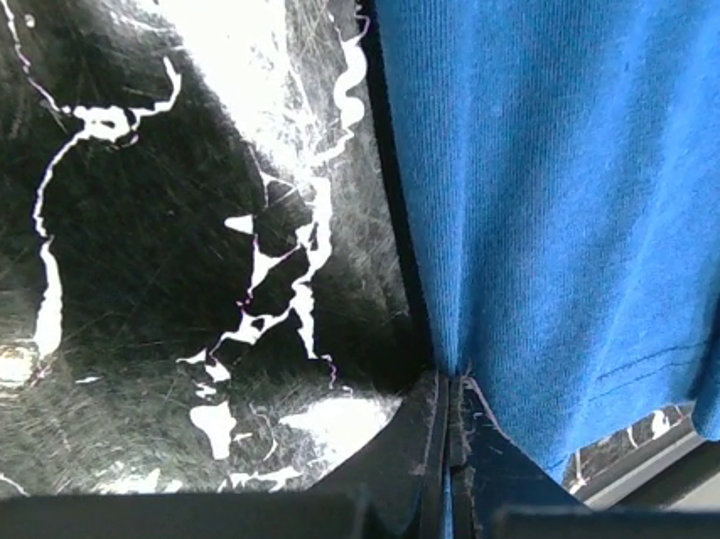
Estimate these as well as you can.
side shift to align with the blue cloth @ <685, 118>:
2.1 inches right.
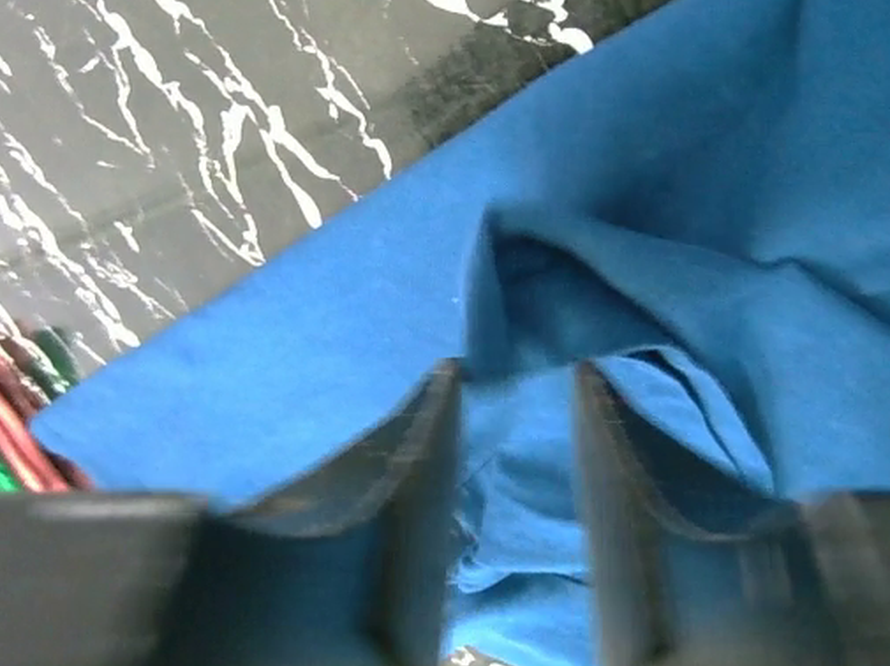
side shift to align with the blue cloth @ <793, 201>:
2.4 inches right.
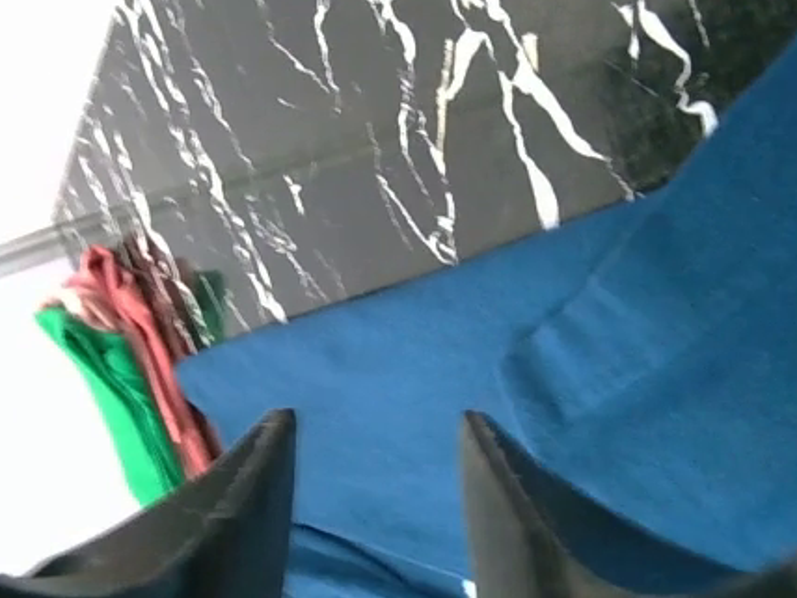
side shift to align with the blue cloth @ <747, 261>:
2.7 inches right.
